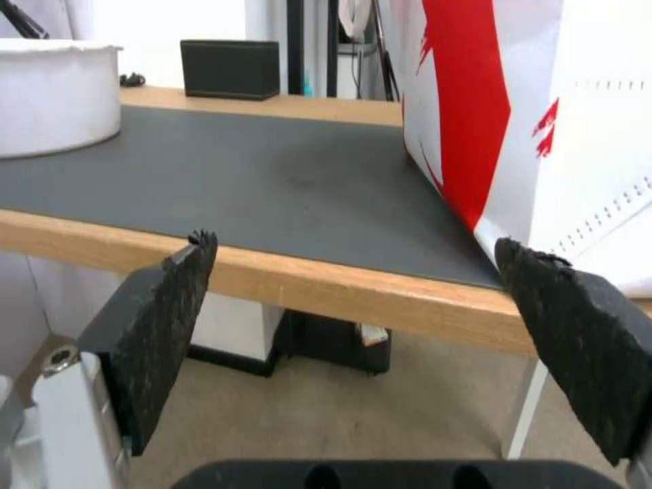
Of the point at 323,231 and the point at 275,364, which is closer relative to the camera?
the point at 323,231

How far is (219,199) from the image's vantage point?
0.306 metres

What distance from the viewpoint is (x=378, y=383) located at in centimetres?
127.5

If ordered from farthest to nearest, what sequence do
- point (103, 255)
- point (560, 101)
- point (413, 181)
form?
point (413, 181), point (103, 255), point (560, 101)

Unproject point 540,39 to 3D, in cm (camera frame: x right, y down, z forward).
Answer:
(10.4, -7.6, 16.1)

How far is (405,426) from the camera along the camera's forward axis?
114.1 centimetres

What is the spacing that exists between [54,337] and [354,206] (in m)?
1.728

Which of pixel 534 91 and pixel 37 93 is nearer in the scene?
pixel 534 91

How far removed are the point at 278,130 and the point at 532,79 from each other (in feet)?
1.336

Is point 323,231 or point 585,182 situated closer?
point 585,182

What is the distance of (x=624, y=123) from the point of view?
170 mm

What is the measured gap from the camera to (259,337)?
122.4cm

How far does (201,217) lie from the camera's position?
0.277 m

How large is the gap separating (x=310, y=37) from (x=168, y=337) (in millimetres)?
1260

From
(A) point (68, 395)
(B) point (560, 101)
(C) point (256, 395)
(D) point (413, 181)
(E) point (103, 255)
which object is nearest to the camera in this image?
(A) point (68, 395)

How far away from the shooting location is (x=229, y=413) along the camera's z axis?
3.787 feet

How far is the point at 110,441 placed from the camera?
7.0 centimetres

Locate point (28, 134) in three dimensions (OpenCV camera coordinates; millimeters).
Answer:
(-347, -98, 381)

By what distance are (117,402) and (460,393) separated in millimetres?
1364

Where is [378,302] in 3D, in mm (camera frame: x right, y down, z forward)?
(31, 26, 204)

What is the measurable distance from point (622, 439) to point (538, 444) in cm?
127.6

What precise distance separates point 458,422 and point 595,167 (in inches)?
45.40

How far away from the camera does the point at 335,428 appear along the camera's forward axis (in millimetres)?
1125
